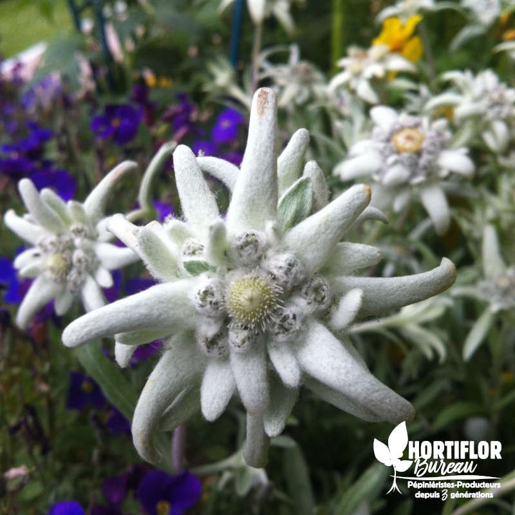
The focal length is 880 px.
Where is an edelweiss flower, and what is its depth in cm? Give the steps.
Pixel: (255, 294)
Endpoints: (156, 458), (320, 172)
Size in pixels = sqrt((320 - 156)^2 + (458 - 172)^2) = 330 px
Physical size: about 5.3 cm
Distance from the camera = focal length * physical size / size in pixels = 880 * 5.3 / 330 = 14.1 cm
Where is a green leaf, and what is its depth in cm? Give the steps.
Pixel: (108, 378)
Endpoints: (83, 345), (133, 412)
Size in pixels = sqrt((133 - 83)^2 + (412 - 345)^2) = 84 px
Physical size: about 1.7 cm
Distance from the camera = focal length * physical size / size in pixels = 880 * 1.7 / 84 = 17.8 cm
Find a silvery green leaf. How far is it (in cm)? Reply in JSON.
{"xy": [295, 203], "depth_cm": 14.5}
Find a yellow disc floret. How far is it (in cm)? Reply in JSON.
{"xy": [252, 300], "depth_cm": 13.8}
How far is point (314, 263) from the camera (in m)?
0.141
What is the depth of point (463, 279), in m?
0.242
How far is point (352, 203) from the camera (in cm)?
13.8
